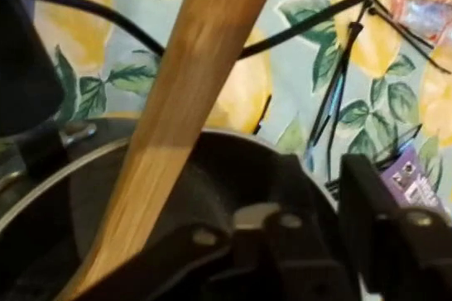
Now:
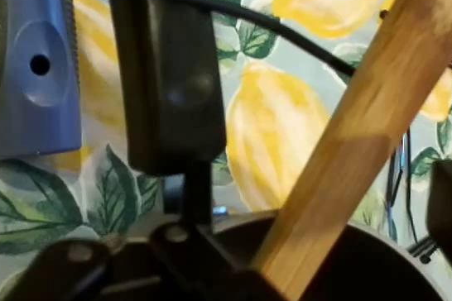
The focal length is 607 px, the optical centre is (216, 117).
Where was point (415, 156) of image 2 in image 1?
[344, 106]
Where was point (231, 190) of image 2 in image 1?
hidden
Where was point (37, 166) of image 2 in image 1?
out of view
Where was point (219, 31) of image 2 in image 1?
out of view
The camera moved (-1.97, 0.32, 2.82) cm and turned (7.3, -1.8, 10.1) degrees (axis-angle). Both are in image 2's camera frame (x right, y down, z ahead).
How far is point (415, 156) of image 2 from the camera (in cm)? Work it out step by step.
Same point in image 1: (344, 106)
Lens distortion: small
Without the rotation = (344, 106) rotated by (-7.3, 1.8, -10.1) degrees = (367, 159)
Parallax in x = 367 - 415 = -48 px
Pixels from centre = 367 - 216 = 151 px
Depth = (focal length · move right - pixels from centre · move ahead) / parallax = (607 · (-1.97) - 151 · 2.82) / (-48) = (-1195.79 - 425.82) / (-48) = -1621.61 / (-48) = 33.8 cm
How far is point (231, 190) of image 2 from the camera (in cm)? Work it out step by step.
Same point in image 1: hidden, so can't triangulate
Depth by eye ≈ 27.7 cm
